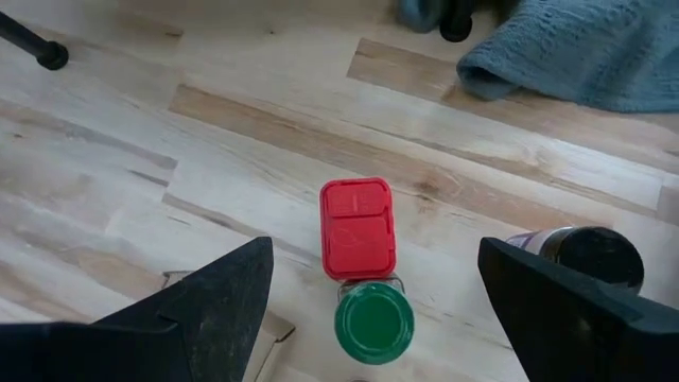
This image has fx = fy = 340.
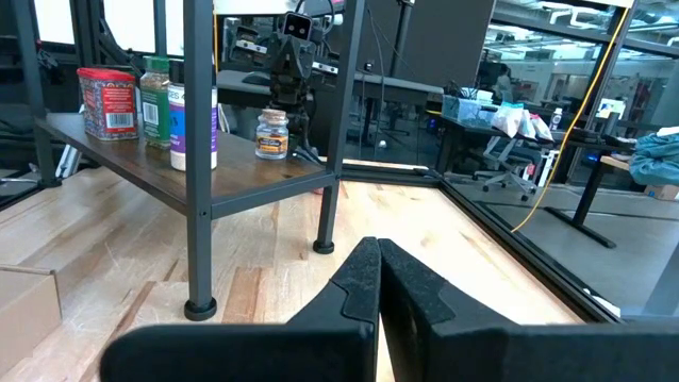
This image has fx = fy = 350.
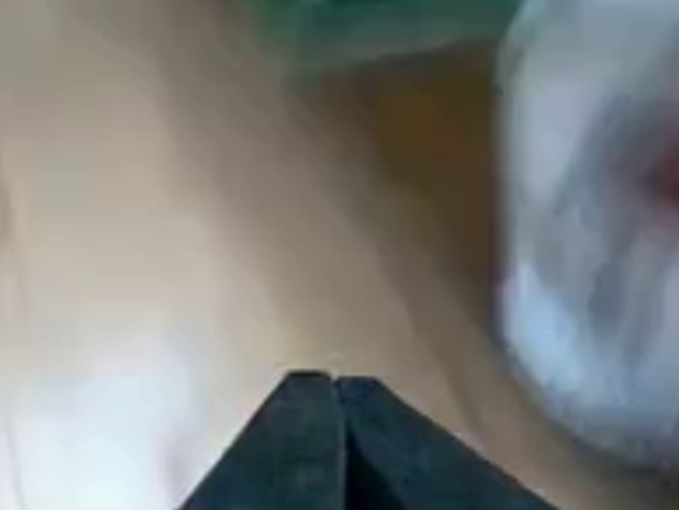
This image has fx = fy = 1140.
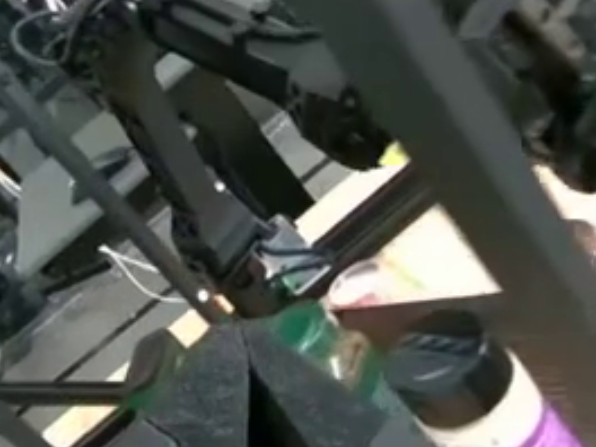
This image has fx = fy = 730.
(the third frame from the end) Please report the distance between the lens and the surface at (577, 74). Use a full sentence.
The camera is separated from the surface at (577, 74) by 3.266 meters.
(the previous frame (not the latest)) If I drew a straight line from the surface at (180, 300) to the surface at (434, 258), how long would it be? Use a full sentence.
The distance of the surface at (180, 300) from the surface at (434, 258) is about 0.067 meters.
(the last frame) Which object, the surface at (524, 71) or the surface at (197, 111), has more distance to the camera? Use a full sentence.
Comparing how far the surface at (524, 71) and the surface at (197, 111) are from the camera, the farther is the surface at (197, 111).
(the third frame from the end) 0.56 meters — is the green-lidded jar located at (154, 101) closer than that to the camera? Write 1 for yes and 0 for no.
1
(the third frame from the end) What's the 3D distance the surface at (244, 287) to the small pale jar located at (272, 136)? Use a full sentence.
From the surface at (244, 287) to the small pale jar located at (272, 136) it is 0.195 meters.
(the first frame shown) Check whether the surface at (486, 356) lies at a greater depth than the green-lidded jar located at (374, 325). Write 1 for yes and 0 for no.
1
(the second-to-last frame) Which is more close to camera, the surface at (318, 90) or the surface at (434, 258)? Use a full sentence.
Weighing the surface at (318, 90) against the surface at (434, 258) for camera distance, the nearer is the surface at (434, 258).
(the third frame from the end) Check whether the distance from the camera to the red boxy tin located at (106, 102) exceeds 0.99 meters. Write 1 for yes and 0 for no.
0
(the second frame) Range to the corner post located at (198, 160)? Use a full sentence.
Seen from the camera, the corner post located at (198, 160) lies at a depth of 0.288 meters.
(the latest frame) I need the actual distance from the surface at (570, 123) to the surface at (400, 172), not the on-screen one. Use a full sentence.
The estimated distance from the surface at (400, 172) to the surface at (570, 123) is 0.535 meters.
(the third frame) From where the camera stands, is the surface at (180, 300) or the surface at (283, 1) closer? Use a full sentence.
Between the surface at (180, 300) and the surface at (283, 1), the one closer to the camera is the surface at (283, 1).
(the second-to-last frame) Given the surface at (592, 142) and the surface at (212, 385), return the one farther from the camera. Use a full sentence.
Comparing how far the surface at (592, 142) and the surface at (212, 385) are from the camera, the farther is the surface at (212, 385).
